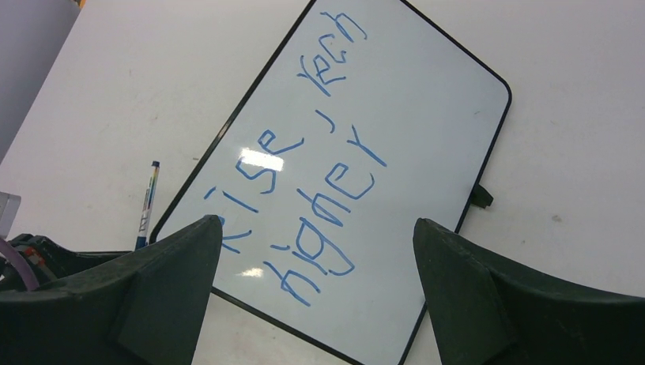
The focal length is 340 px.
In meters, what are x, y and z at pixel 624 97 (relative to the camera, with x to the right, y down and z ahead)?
(0.421, -0.118, 0.470)

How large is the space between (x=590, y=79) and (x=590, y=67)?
2.1 centimetres

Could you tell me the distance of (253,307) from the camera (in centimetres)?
33.5

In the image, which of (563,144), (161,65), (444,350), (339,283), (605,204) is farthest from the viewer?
(161,65)

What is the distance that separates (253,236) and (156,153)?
0.329 meters

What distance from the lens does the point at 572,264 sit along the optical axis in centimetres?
40.9

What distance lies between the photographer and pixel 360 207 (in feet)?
1.260

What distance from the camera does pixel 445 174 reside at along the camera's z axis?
0.426 metres

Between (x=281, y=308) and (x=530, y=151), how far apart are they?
1.274 ft

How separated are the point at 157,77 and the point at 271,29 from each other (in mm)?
231

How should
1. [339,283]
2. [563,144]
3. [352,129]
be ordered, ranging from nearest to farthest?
[339,283], [352,129], [563,144]

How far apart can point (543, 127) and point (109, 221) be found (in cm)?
66.8

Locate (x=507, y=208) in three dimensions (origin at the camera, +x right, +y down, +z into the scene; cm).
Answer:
(24.1, 3.5, 44.5)

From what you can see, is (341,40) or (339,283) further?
(341,40)

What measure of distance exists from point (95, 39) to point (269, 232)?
0.656m

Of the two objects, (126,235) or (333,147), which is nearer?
(333,147)

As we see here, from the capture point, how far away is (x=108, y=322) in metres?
0.070

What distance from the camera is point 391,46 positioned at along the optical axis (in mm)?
425

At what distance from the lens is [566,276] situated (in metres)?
0.406

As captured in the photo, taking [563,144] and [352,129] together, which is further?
[563,144]

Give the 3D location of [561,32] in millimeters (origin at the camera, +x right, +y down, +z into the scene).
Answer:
(371, -233, 524)

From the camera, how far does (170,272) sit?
0.099 metres

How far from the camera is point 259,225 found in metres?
0.348
